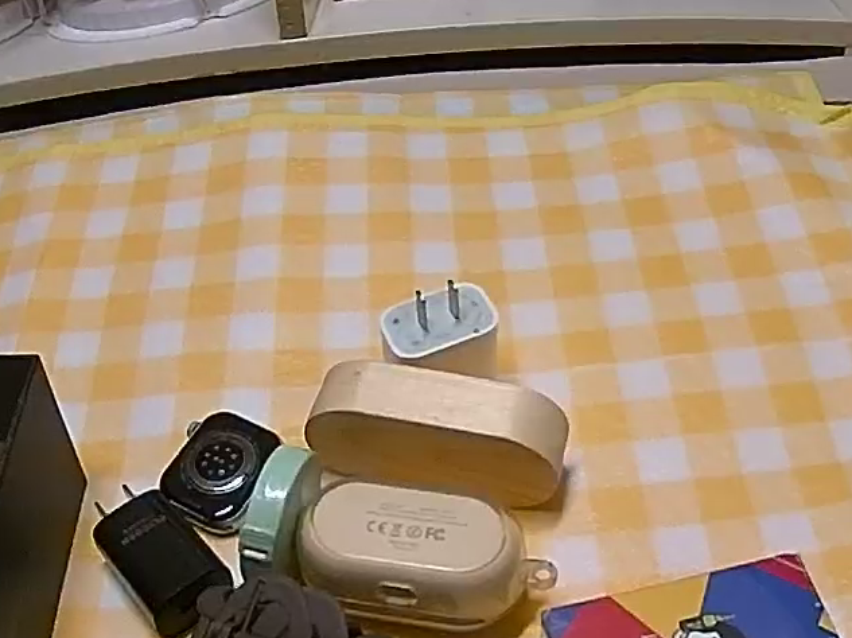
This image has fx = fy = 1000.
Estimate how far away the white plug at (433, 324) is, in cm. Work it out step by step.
True size ~ 4.2 cm
Edge pixels: (381, 319), (495, 331)
Size in the image = sqrt((495 - 381)**2 + (331 - 319)**2) = 115 px
Depth = focal length * true size / size in the image = 1000 * 4.2 / 115 = 36.5 cm
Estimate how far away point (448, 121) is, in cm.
49.3
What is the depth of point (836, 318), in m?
0.408
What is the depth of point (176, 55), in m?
0.567
